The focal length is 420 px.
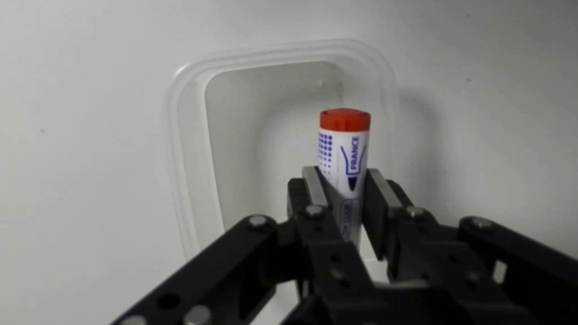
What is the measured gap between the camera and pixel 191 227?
26.7 cm

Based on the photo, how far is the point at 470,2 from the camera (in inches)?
9.19

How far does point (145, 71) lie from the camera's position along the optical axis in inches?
9.05

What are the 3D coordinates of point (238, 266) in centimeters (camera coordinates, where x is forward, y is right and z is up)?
(10.3, -1.3, -2.6)

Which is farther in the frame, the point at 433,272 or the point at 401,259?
the point at 401,259

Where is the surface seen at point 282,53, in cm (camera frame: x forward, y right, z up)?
(23.3, -0.4, 6.2)

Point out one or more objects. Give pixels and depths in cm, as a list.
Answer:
- white marker (343, 153): 16.0 cm
- bowl (184, 170): 25.3 cm

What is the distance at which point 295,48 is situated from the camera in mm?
233

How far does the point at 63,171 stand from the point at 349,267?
0.211 meters

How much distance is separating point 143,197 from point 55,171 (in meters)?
0.054

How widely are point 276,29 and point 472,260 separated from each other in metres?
0.166

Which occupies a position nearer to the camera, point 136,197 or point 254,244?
point 254,244

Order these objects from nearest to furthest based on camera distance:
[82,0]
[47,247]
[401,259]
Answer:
[401,259]
[82,0]
[47,247]

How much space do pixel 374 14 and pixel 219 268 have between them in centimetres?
18.0

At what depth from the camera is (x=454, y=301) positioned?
0.301ft

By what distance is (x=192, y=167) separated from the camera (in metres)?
0.253

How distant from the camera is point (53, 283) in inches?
10.73

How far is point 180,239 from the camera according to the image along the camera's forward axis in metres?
0.269
